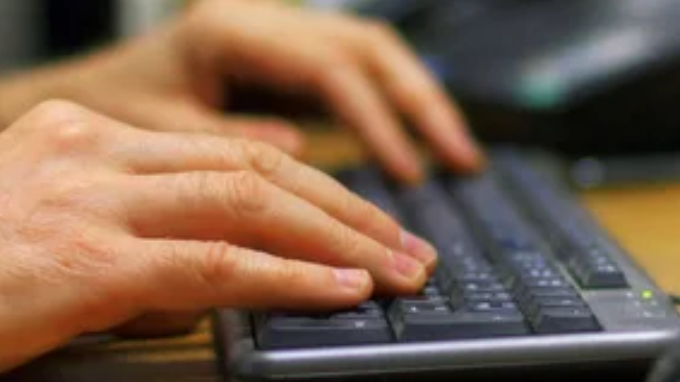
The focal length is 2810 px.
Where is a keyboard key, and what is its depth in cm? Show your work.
Pixel: (323, 332)
Endpoints: (258, 332), (392, 332)
Size in pixels = 392 − 258 = 134 px
Actual size ≈ 4.0 cm
Distance from the camera = focal length × actual size / size in pixels = 2810 × 4.0 / 134 = 83.9 cm
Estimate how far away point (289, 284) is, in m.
0.846
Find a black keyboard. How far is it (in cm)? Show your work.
Pixel: (474, 299)
Endpoints: (219, 342), (642, 270)
Size in pixels = √((642 − 219)² + (342 − 270)²) = 429 px
Actual size ≈ 12.9 cm
Distance from the camera = focal length × actual size / size in pixels = 2810 × 12.9 / 429 = 84.5 cm
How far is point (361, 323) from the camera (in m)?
0.840
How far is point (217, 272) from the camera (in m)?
0.839
